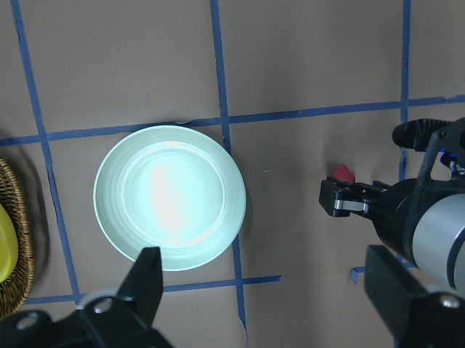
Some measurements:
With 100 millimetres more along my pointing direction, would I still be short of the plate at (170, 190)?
yes

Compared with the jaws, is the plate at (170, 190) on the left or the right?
left

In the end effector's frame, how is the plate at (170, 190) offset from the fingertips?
left 111 millimetres, down 47 millimetres, forward 296 millimetres

